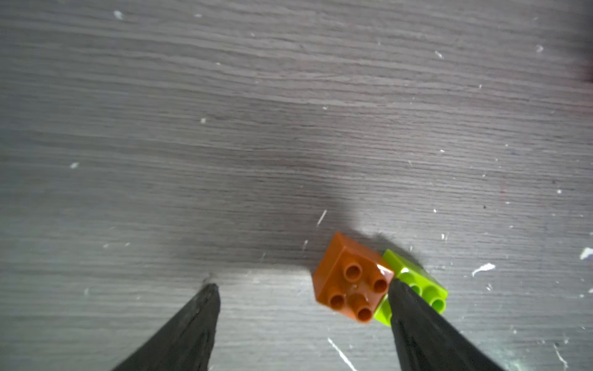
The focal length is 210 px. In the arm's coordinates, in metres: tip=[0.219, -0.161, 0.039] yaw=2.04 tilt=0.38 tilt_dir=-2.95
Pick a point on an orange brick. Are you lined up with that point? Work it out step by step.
Orange brick: at (351, 277)
Going straight down, the gripper lands at: (296, 266)
Gap right in the image ≈ 0.024 m
Gap up in the image ≈ 0.006 m (measured in the arm's xy plane; from this camera angle, the point appears below the landing spot)
Image right, in the arm's axes = (cos(yaw), sin(yaw)) = (cos(2.04), sin(2.04)) = (-0.452, 0.892)
Image up, in the arm's axes = (-sin(yaw), cos(yaw)) = (-0.892, -0.452)
Move = gap right * image right + gap up * image up = 0.024 * (-0.452, 0.892) + 0.006 * (-0.892, -0.452) = (-0.016, 0.019) m
Goal = tip + move = (0.219, -0.161) + (-0.016, 0.019) = (0.203, -0.142) m
Length of the move = sqrt((-0.016)^2 + 0.019^2) = 0.025 m
Lined up (within 0.02 m)? 0.025 >= 0.02, so no
